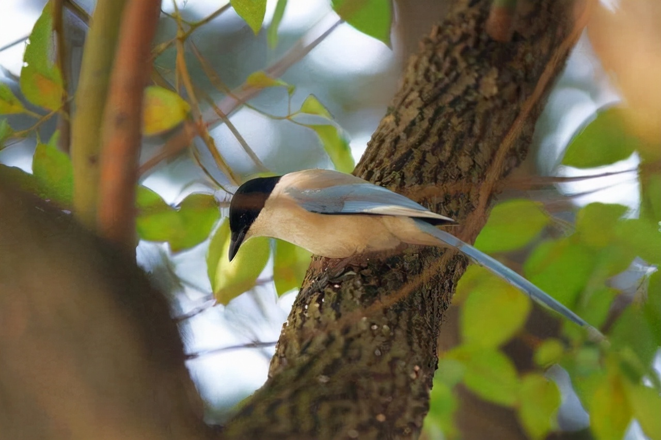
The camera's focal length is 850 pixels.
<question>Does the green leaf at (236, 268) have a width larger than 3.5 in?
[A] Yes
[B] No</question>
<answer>B</answer>
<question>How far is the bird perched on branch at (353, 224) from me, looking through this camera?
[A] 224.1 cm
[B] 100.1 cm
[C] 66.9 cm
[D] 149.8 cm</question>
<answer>C</answer>
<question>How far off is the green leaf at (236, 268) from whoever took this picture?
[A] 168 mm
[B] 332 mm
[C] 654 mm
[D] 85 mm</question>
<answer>C</answer>
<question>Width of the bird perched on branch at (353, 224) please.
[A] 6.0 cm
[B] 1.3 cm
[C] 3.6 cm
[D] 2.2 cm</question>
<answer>A</answer>
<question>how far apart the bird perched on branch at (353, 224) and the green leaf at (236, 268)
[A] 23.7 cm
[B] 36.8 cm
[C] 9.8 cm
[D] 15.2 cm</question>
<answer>C</answer>
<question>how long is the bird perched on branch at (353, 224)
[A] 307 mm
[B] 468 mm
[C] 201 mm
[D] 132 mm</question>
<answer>A</answer>
